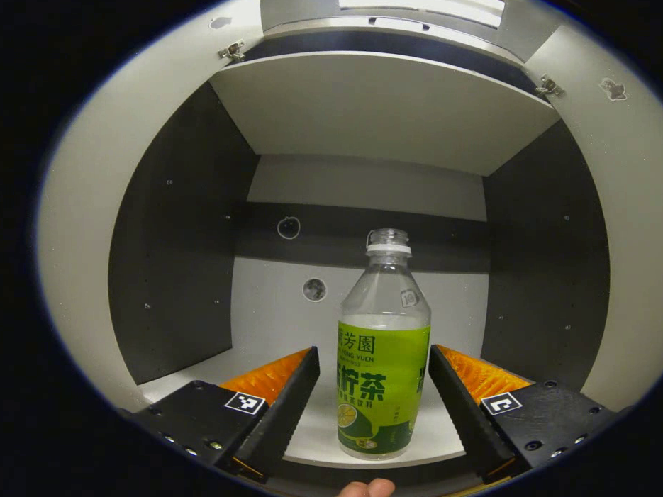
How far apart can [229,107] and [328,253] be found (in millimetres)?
318

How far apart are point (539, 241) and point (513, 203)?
10.0 cm

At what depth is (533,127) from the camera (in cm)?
17.3

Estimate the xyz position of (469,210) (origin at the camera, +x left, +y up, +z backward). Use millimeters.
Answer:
(-247, 80, -346)

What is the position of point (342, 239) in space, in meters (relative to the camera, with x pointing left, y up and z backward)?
(-0.017, 0.016, -0.364)

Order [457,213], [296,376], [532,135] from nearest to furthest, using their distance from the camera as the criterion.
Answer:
[296,376] → [532,135] → [457,213]

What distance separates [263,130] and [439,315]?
0.469 meters

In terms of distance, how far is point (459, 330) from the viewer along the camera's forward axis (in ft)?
1.070

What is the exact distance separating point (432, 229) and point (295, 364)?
12.60 inches

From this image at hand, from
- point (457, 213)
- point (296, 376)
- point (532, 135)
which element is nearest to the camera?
point (296, 376)

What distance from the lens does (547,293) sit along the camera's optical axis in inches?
7.04

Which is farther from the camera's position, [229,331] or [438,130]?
[229,331]

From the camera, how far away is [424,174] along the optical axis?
1.188ft

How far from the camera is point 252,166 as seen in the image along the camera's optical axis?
1.295 ft

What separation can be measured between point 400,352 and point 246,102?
375 millimetres

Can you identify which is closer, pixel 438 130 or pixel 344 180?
pixel 438 130

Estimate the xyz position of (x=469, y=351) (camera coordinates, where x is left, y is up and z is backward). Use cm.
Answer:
(-24.8, -22.5, -32.1)

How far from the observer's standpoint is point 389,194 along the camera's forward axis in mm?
365

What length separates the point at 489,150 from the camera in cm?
27.0

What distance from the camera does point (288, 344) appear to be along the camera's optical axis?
0.358m

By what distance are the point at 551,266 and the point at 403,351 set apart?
0.248 metres

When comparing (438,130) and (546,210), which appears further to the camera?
(438,130)

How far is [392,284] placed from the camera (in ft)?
0.415
